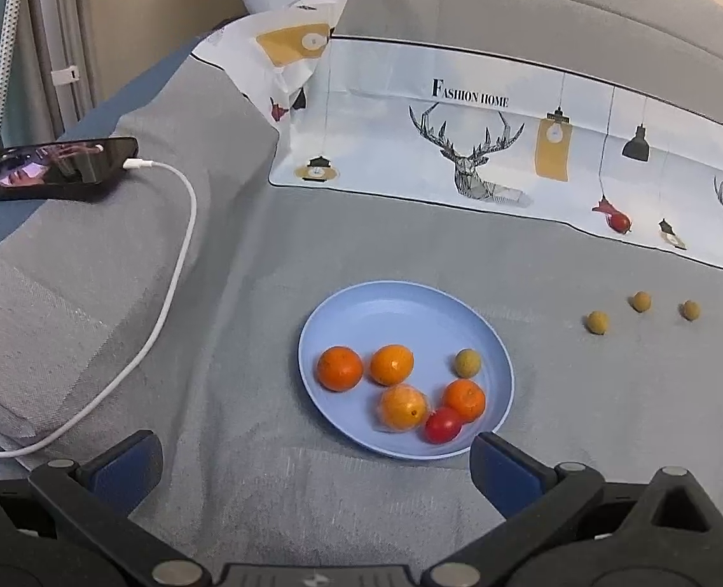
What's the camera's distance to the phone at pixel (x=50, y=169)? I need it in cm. 29.2 centimetres
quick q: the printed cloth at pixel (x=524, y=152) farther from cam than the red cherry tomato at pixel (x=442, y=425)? yep
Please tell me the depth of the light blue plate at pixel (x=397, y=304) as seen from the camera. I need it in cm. 46.3 centimetres
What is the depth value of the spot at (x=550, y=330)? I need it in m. 0.484 metres
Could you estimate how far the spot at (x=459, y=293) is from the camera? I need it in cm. 50.8 centimetres
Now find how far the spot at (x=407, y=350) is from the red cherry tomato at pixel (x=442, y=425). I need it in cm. 7.3 centimetres
